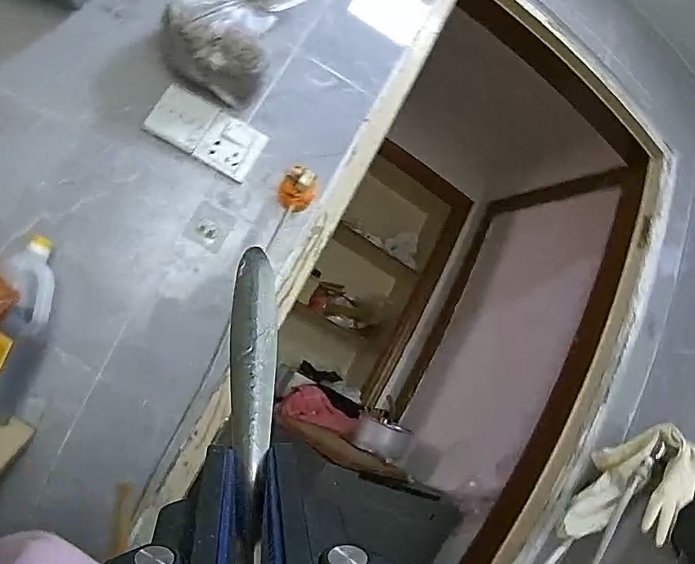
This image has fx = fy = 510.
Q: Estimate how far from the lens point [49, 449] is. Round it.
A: 60 centimeters
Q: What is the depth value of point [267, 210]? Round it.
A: 73 centimeters
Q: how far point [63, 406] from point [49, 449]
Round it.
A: 7 centimeters
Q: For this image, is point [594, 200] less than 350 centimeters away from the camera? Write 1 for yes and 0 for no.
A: 1
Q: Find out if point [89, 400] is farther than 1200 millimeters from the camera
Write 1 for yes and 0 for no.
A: 0
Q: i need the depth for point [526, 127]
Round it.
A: 187 centimeters
